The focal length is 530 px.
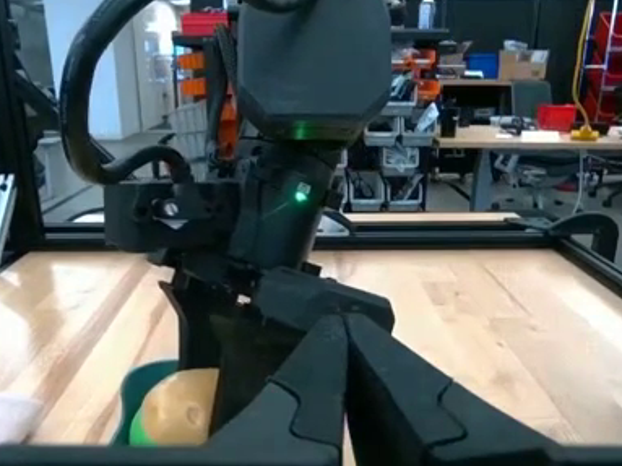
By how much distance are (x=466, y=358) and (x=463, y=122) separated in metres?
2.240

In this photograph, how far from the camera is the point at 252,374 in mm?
247

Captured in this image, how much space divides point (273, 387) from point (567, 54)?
4.580m

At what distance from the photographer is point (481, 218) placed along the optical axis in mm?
805

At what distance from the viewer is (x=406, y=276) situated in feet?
2.056

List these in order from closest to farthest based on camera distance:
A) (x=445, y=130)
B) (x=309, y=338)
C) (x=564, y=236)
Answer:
(x=309, y=338) → (x=564, y=236) → (x=445, y=130)

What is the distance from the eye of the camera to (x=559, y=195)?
3.621m

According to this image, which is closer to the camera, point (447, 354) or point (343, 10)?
point (343, 10)

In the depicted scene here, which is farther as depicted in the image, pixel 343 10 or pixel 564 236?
pixel 564 236

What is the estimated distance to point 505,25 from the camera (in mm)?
4035

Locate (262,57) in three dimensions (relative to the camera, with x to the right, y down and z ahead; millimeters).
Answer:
(-19, -67, 204)

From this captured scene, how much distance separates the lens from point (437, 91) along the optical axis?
2090mm

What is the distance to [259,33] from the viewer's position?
20.4cm

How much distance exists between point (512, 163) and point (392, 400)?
3645mm

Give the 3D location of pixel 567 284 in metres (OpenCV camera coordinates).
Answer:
(0.288, 0.059, 0.603)

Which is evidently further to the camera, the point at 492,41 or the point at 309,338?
the point at 492,41

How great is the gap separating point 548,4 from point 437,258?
407.0 centimetres

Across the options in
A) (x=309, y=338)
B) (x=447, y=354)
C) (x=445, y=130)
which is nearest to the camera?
(x=309, y=338)

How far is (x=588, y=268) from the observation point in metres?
0.641

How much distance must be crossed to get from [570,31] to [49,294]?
14.377ft

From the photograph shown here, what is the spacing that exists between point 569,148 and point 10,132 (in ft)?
6.937

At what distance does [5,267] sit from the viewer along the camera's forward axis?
2.115ft

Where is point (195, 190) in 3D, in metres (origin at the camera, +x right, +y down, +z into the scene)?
(-0.053, -0.019, 0.239)
